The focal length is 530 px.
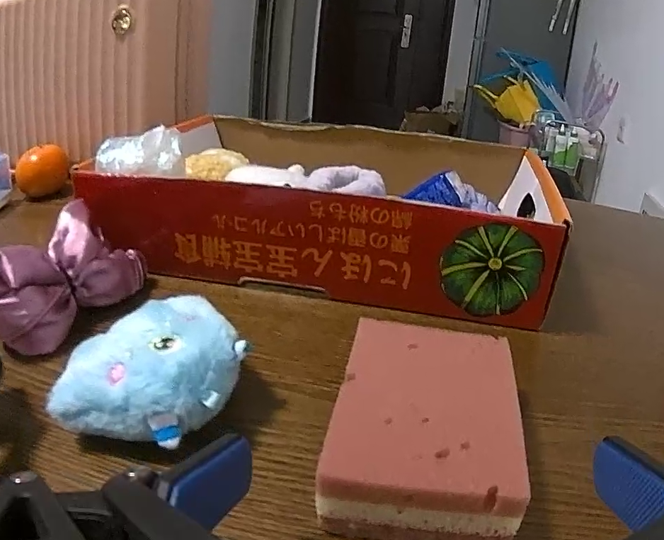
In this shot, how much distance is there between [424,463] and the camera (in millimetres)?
161

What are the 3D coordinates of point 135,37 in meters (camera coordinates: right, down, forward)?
(-0.212, -0.241, 0.486)

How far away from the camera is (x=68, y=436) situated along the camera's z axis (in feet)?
0.681

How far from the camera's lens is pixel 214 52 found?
283.5 cm

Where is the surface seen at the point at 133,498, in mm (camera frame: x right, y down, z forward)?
(-35, 37, 79)

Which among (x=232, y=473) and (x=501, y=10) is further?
(x=501, y=10)

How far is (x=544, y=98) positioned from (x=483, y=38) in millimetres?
625

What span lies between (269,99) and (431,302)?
12.439 ft

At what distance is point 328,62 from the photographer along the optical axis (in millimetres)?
4592

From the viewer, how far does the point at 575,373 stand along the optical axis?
10.26 inches

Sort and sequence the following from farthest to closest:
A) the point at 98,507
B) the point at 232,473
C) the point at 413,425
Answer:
the point at 413,425, the point at 232,473, the point at 98,507

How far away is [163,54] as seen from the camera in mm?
512

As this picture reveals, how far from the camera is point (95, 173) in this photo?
1.075ft

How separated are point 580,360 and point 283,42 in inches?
155.58

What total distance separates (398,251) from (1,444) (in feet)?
0.764

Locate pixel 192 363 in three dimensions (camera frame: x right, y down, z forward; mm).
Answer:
(-55, 35, 196)

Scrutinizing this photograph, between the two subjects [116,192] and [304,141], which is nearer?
[116,192]

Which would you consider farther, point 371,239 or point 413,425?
point 371,239

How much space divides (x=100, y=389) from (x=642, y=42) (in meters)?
1.861

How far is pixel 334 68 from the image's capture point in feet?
15.120

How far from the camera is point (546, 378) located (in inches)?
10.11

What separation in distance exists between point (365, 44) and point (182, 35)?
4.335 m

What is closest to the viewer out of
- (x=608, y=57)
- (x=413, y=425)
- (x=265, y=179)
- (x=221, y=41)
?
(x=413, y=425)
